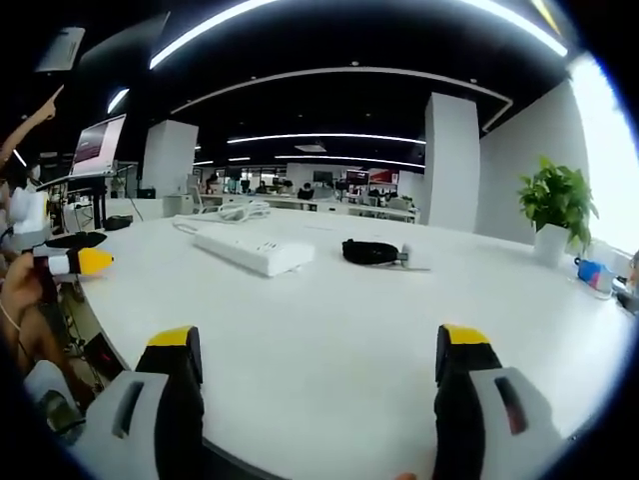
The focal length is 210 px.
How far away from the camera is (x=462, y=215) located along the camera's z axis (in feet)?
7.68

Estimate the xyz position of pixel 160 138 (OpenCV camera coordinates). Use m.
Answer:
(-3.469, -2.186, 3.241)

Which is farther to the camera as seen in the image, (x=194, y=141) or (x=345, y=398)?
(x=194, y=141)

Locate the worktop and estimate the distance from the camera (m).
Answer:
(329,320), 0.155 m

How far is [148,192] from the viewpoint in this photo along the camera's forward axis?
130.06 inches

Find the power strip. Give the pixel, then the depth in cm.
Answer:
[254, 251], 24.3 cm

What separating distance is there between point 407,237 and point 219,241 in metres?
0.52

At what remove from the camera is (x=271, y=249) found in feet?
0.81

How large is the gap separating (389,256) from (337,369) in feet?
0.72

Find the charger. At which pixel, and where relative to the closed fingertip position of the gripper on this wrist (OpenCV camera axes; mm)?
(371,252), offset (65, -35, 169)

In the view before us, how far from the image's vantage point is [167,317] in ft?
0.41

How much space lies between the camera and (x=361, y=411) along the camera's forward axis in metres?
0.07

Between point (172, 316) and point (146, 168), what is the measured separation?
5.37 metres

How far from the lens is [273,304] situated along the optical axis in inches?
6.84

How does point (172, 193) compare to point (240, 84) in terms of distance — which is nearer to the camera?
point (240, 84)

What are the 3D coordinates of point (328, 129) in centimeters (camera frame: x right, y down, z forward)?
(21.7, -234.4, 410.5)

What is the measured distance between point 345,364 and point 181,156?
5102 mm

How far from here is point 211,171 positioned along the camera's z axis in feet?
16.31

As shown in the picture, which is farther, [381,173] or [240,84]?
[381,173]

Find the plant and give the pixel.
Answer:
[557, 210]

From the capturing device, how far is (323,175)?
16.392 feet
